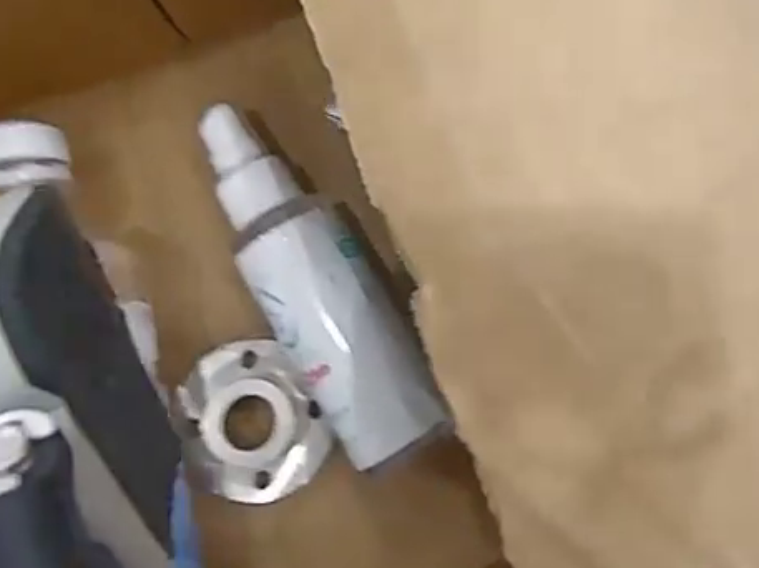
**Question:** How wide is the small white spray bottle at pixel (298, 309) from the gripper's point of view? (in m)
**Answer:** 0.039

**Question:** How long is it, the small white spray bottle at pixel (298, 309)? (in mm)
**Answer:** 136

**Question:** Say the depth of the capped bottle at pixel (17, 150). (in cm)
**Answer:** 25.1

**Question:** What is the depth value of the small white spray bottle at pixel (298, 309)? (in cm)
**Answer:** 26.5

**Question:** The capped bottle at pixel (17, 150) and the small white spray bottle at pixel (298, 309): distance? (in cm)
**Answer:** 10.3

